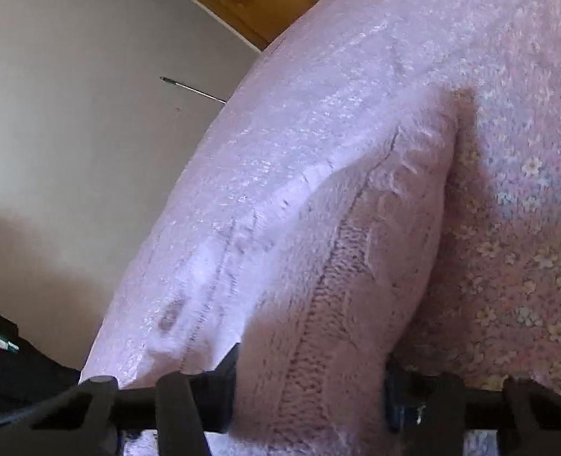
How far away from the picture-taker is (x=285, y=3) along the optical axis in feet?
10.14

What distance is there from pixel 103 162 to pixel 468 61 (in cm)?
222.4

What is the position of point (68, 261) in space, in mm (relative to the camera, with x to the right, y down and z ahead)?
(-1052, 148, 1848)

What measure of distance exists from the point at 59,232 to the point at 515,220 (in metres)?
2.08

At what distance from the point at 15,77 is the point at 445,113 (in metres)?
2.53

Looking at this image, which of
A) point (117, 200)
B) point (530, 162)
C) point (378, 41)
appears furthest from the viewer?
point (117, 200)

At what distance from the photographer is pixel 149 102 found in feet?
8.40

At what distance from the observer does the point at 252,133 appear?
73.3 cm

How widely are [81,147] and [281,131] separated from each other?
1.92 meters

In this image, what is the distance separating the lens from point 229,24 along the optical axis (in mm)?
3480

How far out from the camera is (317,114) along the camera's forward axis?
1.689ft

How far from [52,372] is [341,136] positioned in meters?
1.19

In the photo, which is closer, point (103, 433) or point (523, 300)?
point (103, 433)

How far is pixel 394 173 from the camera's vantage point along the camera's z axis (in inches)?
6.93

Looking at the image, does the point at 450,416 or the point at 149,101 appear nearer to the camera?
the point at 450,416

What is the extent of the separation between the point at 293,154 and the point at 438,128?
0.27 m

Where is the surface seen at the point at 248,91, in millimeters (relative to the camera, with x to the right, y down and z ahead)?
(-90, -368, 1075)

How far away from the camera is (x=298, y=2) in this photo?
3.03 meters

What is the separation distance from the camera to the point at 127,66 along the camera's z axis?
8.344ft

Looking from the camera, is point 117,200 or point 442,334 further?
point 117,200

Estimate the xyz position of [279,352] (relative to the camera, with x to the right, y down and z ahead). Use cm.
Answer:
(0.0, 3.6, 11.6)

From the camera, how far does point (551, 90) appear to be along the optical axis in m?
0.20

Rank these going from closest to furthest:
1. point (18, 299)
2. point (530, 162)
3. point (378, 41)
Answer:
1. point (530, 162)
2. point (378, 41)
3. point (18, 299)
